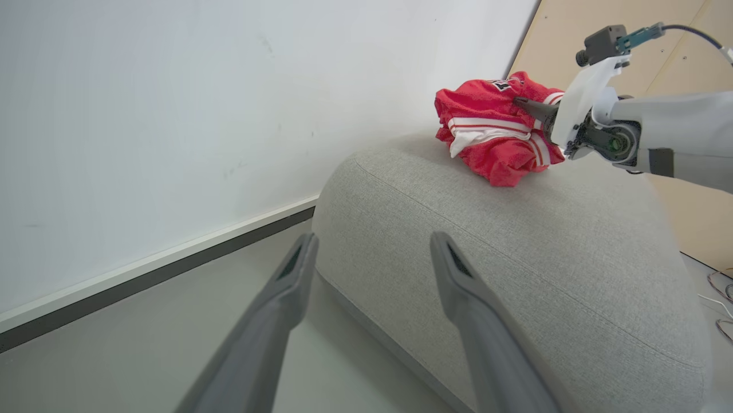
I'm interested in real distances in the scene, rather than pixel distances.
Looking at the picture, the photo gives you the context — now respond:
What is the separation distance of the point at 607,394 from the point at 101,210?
2.257 ft

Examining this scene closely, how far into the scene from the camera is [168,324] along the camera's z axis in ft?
1.581

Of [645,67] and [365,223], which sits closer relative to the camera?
[365,223]

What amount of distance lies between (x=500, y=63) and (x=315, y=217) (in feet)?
4.419

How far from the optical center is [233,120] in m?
0.493

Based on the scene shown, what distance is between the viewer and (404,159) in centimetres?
43.7

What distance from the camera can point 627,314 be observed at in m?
0.285

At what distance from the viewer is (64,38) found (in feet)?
0.937

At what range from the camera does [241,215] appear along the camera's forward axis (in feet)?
2.035

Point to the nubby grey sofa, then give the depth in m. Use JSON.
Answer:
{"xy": [515, 257], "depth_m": 0.328}

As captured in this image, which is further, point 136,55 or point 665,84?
point 665,84

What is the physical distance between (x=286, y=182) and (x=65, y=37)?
0.428 metres

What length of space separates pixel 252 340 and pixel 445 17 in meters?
0.991

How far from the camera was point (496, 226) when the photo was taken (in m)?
0.351

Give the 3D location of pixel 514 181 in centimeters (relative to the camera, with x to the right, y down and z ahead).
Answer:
(21.3, -5.4, 40.1)

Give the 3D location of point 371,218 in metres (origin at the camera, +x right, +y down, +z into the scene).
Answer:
(0.007, -0.001, 0.405)

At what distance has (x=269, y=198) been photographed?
2.159ft
